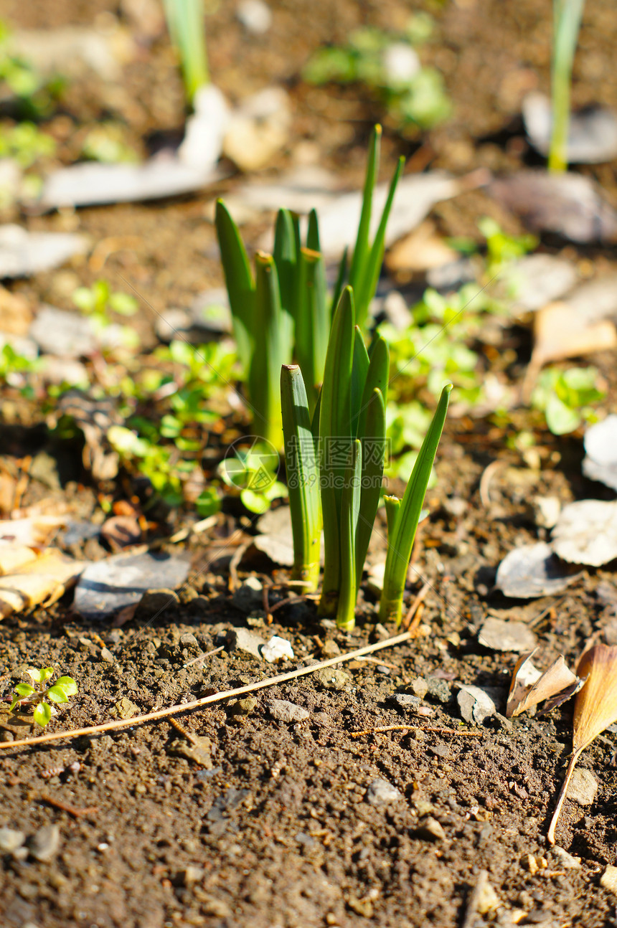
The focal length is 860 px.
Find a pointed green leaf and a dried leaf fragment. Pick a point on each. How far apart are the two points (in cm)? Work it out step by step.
Pointed green leaf: pixel (336, 440), depth ≈ 27.6 cm
Dried leaf fragment: pixel (547, 685), depth ≈ 29.4 cm
Difference in the image plane ≈ 11.1 cm
Depth difference = 29.4 - 27.6 = 1.8 cm
Straight-line distance = sqrt(difference in the image plane^2 + depth difference^2) = sqrt(11.1^2 + 1.8^2) = 11.2 cm
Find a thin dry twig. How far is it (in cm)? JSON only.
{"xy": [417, 729], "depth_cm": 28.3}
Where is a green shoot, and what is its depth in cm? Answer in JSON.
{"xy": [349, 457], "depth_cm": 27.1}
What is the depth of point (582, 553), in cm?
34.5
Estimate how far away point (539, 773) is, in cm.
27.8
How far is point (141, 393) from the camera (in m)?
0.416
